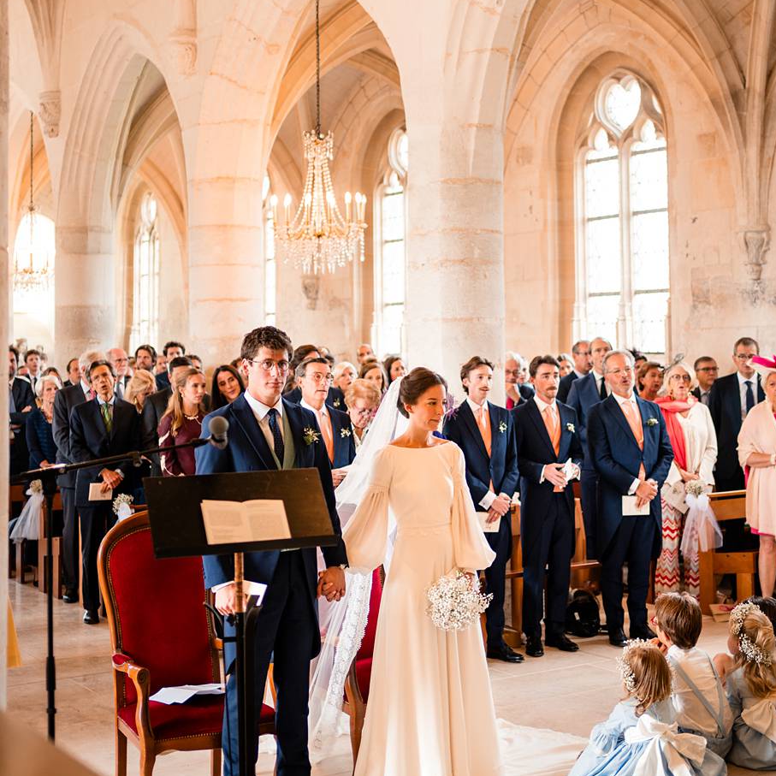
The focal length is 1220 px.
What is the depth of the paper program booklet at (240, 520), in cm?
323.0
